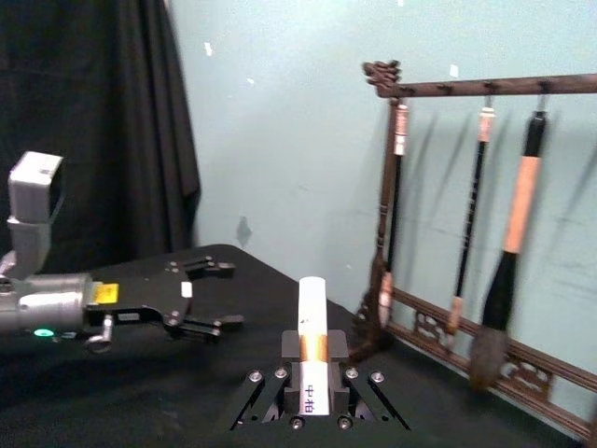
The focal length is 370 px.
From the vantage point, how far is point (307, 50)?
0.58 metres

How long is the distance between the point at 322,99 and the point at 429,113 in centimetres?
19.4

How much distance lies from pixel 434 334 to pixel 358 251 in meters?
0.19

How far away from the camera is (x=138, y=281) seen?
14.82 inches

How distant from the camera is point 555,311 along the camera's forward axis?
0.36 meters

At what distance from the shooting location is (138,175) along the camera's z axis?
3.047ft

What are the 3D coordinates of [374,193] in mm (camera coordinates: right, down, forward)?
(112, -44, 525)

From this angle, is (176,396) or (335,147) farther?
(335,147)

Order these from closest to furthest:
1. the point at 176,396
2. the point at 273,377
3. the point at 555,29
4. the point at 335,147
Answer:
the point at 273,377
the point at 555,29
the point at 176,396
the point at 335,147

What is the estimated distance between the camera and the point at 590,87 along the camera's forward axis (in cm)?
26.4

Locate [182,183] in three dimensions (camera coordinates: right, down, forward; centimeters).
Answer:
(-30.6, -11.0, 98.6)

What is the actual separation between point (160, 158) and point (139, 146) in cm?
6.0

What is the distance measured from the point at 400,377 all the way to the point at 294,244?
320 mm

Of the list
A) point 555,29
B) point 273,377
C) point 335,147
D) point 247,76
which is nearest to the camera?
point 273,377

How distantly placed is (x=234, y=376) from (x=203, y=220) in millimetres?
636

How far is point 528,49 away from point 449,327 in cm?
28.0

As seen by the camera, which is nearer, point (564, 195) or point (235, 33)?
point (564, 195)

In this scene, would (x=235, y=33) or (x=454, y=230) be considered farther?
(x=235, y=33)

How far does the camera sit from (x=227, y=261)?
0.79m

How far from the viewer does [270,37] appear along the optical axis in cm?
64.9

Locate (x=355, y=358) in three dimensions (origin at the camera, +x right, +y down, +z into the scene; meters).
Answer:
(0.076, 0.171, 0.465)

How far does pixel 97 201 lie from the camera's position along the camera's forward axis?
901 mm

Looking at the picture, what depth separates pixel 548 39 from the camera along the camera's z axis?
13.04 inches
